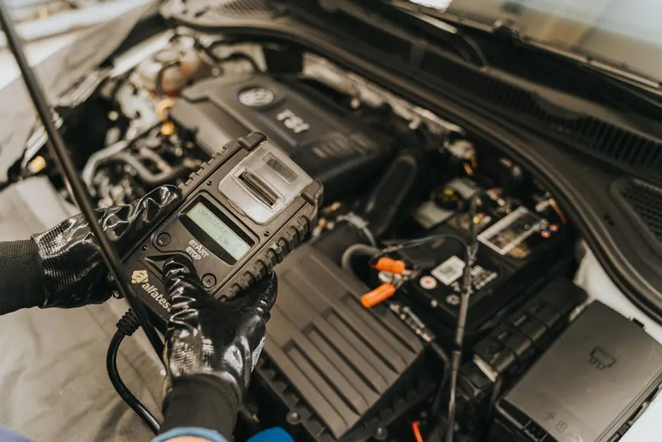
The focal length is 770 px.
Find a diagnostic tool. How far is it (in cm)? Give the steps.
Position in the image: (229, 222)
Endpoints: (136, 292), (300, 168)
Span in pixels = √((300 − 136)² + (292 − 168)²) = 206 px
Physical span ≈ 25.0 cm
Distance = focal length × physical span / span in pixels = 770 × 25.0 / 206 = 93.4 cm
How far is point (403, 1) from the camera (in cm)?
130.7
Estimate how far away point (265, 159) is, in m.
0.961
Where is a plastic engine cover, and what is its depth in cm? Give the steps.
Position in the image: (284, 126)
Endpoints: (182, 92), (383, 162)
Span in pixels = √((383 − 182)² + (162 − 92)²) = 213 px
Physical span ≈ 36.2 cm
Distance = focal length × physical span / span in pixels = 770 × 36.2 / 213 = 130.9 cm
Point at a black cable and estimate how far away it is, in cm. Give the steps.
Position in the image: (114, 373)
Endpoints: (120, 319), (155, 433)
Span in pixels = √((155 − 120)² + (433 − 319)²) = 119 px
Physical span ≈ 14.3 cm
Distance = focal length × physical span / span in pixels = 770 × 14.3 / 119 = 92.5 cm
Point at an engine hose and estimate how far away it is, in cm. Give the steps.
Position in the image: (393, 193)
Endpoints: (372, 232), (417, 150)
Span in pixels = √((417 − 372)² + (232 − 150)²) = 94 px
Physical span ≈ 15.6 cm
Distance = focal length × physical span / span in pixels = 770 × 15.6 / 94 = 127.8 cm
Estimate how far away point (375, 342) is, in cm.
105.1
